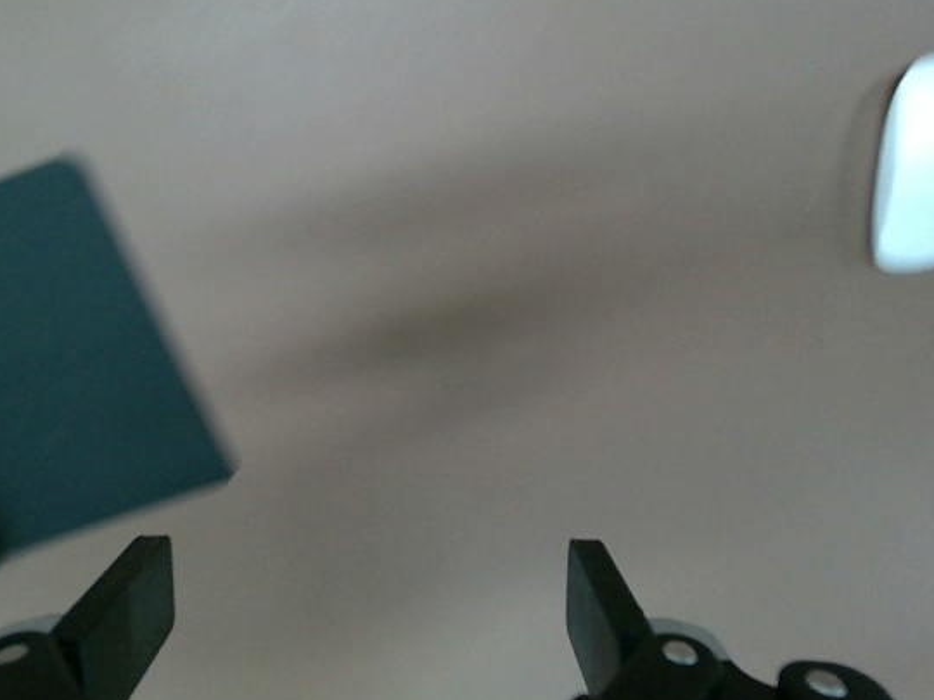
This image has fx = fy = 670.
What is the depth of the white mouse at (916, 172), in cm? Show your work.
Actual span ≈ 12.0 cm
Opposite edges: (916, 59), (916, 270)
Apparent span = 270 - 59 = 211 px
Distance = focal length × actual span / apparent span = 670 × 12.0 / 211 = 38.1 cm
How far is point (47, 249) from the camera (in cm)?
35.8
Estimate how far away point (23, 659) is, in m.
0.10
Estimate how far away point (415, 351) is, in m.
0.39
